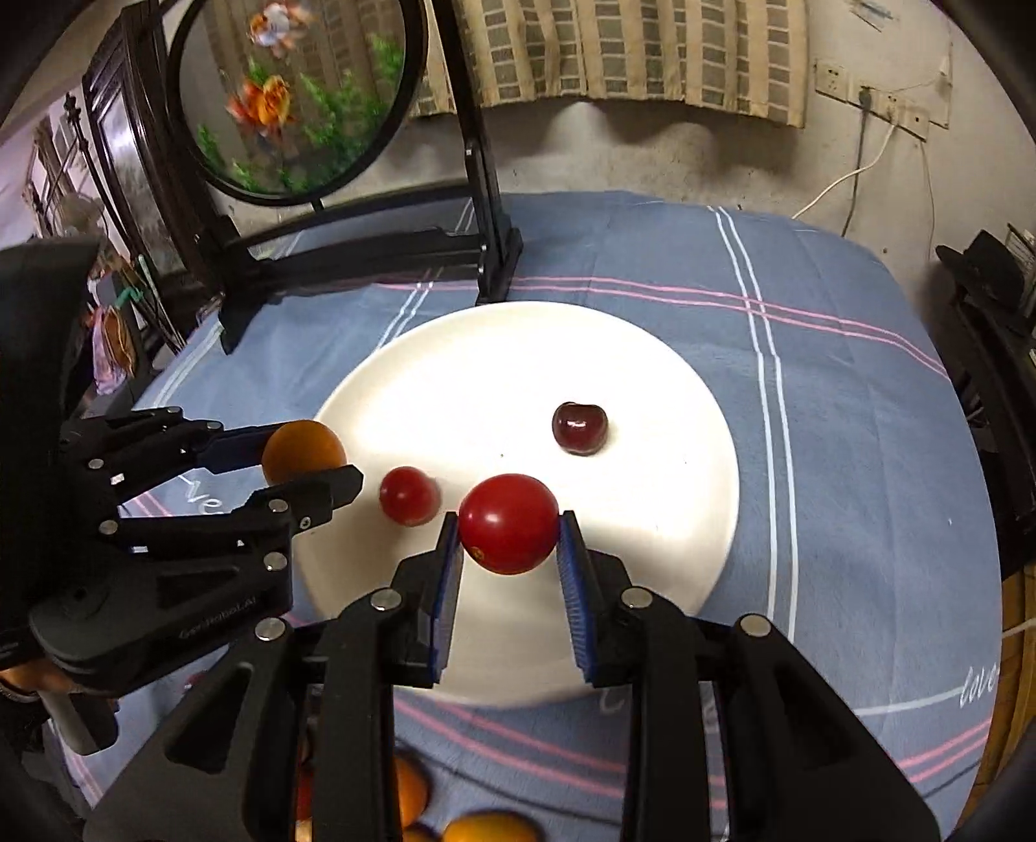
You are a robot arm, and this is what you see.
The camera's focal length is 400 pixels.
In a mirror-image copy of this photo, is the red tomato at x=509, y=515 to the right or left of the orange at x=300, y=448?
left

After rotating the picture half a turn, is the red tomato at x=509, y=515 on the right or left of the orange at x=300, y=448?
left

